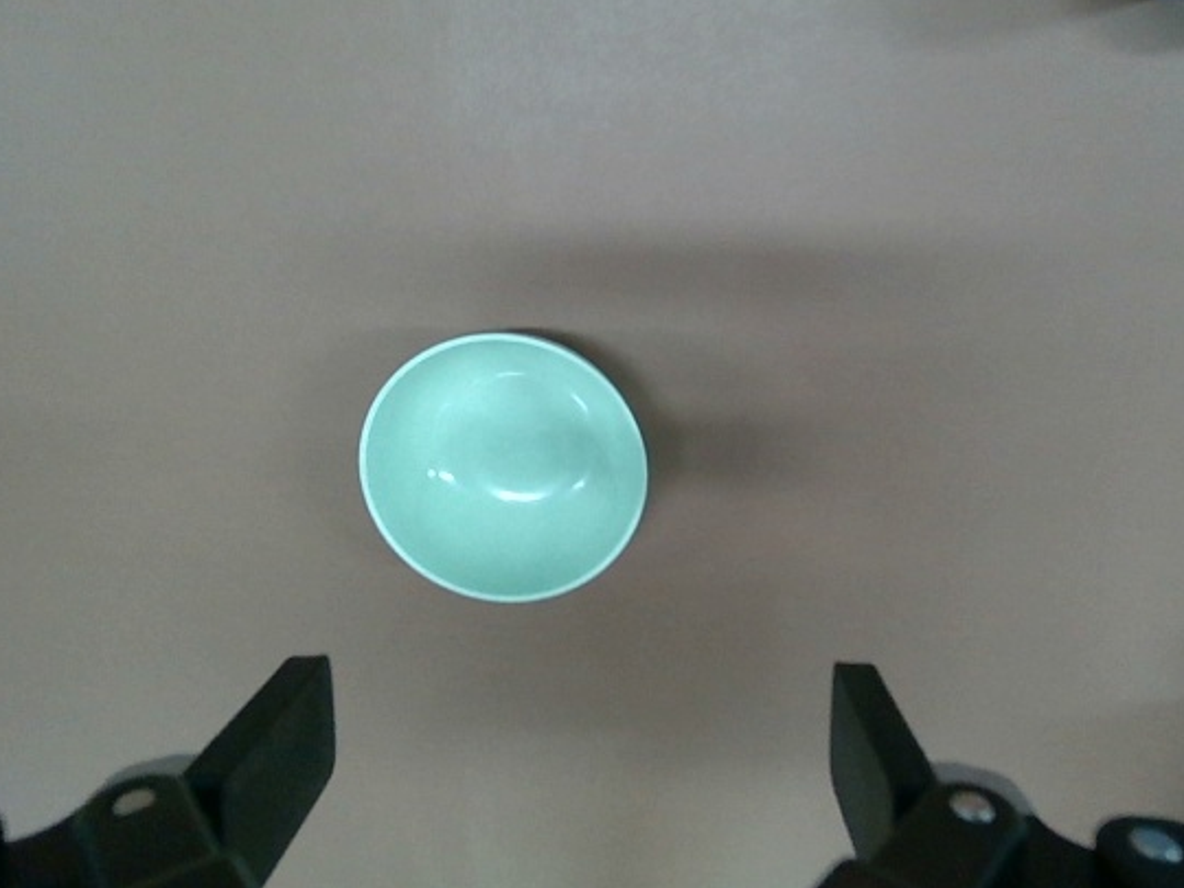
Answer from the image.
The green bowl: how wide? Just about 5.4 in.
In this picture, how far from the camera is the green bowl? Roughly 17.6 in.
